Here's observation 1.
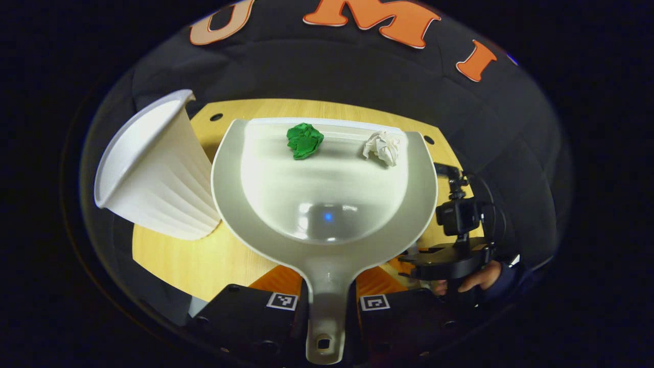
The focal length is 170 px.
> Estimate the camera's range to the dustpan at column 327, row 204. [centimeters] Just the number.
16
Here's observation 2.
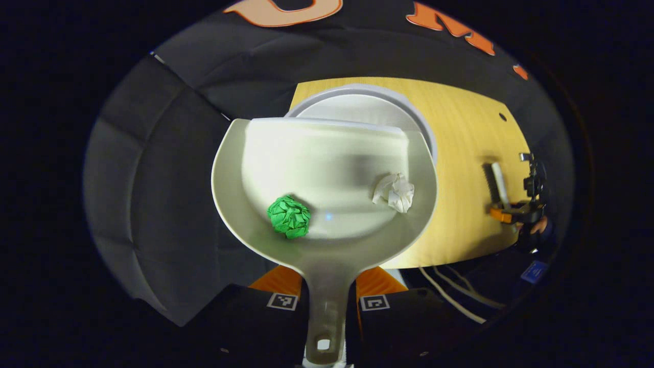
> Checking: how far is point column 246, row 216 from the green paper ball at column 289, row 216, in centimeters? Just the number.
4
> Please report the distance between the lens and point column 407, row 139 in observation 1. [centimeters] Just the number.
18
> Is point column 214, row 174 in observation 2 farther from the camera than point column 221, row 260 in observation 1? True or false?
false
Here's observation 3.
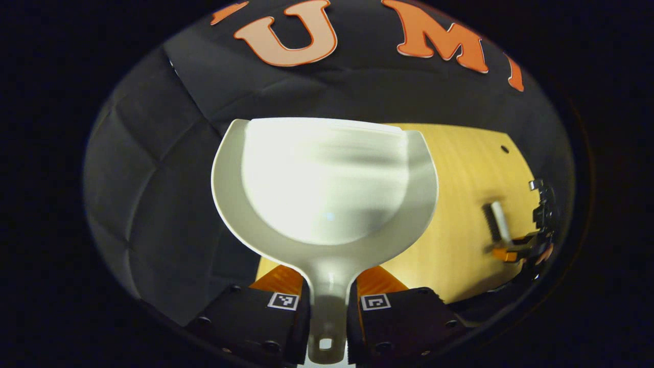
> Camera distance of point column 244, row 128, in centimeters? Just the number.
16
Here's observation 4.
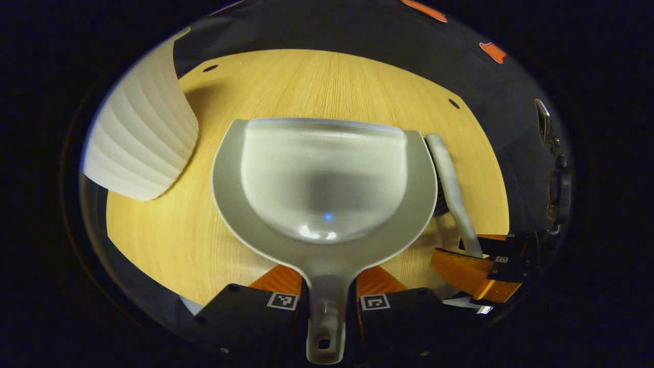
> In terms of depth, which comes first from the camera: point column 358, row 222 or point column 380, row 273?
point column 380, row 273
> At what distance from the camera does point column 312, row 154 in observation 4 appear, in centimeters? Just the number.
18
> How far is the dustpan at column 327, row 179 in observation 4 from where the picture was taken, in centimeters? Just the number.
17
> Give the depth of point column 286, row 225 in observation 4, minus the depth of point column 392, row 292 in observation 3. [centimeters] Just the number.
8
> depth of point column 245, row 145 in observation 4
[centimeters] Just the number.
17
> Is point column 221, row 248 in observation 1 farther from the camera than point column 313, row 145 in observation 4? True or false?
true
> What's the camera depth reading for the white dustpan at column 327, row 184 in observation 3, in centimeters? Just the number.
16
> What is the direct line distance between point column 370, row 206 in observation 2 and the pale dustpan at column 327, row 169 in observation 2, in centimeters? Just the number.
6
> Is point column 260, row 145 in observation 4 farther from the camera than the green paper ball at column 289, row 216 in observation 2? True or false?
true
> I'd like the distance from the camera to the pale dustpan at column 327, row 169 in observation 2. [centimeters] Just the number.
17
